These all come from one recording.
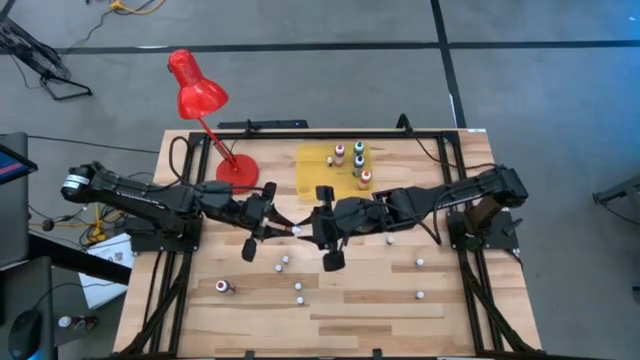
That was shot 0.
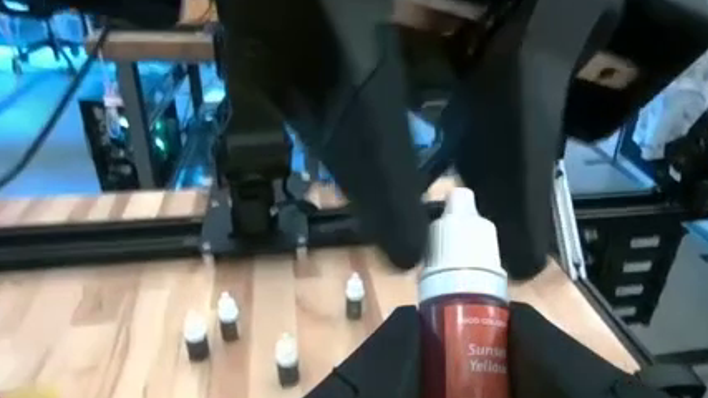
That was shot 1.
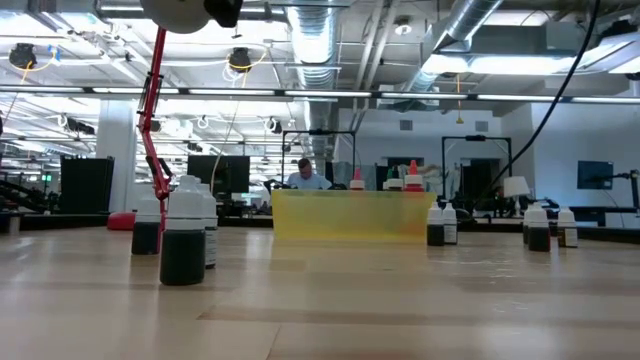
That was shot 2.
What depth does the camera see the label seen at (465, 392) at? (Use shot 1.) 3.4 inches
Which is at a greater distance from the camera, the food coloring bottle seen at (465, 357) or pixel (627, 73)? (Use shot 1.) pixel (627, 73)
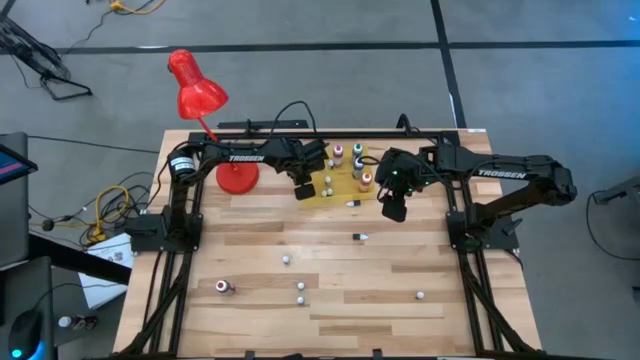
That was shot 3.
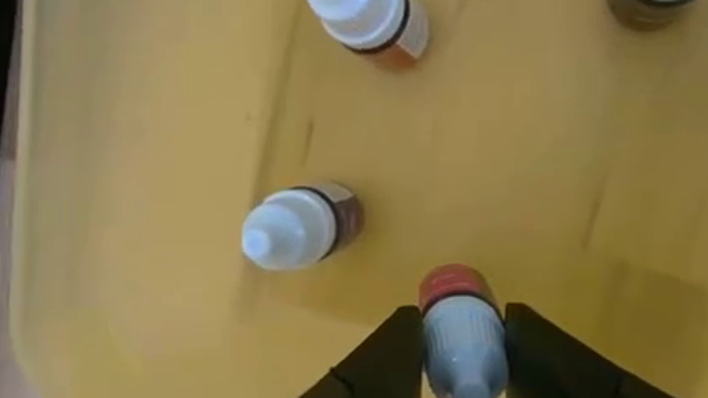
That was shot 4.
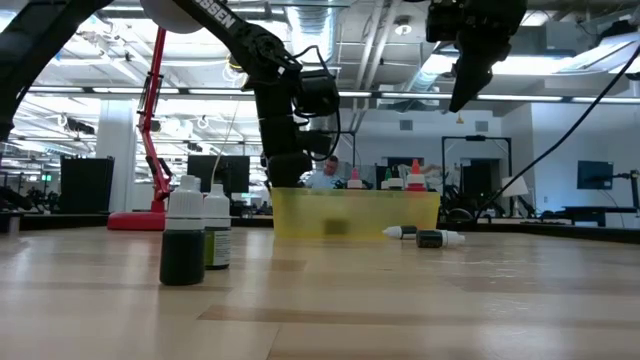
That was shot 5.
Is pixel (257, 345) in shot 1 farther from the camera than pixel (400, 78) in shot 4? yes
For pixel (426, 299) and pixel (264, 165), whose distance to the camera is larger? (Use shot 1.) pixel (264, 165)
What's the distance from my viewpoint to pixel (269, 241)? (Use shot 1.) 25.7 inches
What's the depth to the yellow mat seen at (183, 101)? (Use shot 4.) 6.5 inches
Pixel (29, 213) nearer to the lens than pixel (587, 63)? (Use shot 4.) no
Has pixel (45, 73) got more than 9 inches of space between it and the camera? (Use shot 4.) no
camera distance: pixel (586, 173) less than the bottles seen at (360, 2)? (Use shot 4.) no
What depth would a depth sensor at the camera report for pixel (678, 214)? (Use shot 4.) 4.7 inches
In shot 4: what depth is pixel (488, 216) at 5.4 inches
